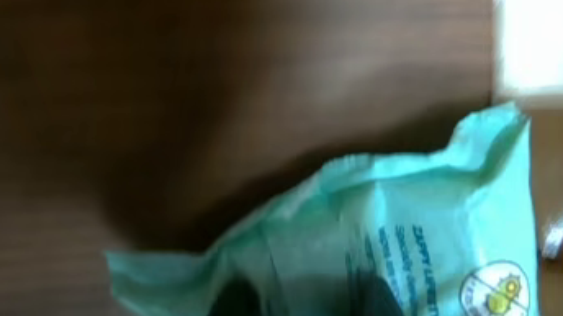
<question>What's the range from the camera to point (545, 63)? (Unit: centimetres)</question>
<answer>9.8 centimetres.</answer>
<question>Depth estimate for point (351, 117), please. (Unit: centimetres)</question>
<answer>9.9 centimetres.</answer>
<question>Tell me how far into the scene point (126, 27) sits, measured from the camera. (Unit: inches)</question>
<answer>3.5 inches.</answer>
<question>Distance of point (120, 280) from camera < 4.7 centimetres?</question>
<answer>No.</answer>
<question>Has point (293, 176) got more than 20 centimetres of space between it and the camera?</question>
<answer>No.</answer>
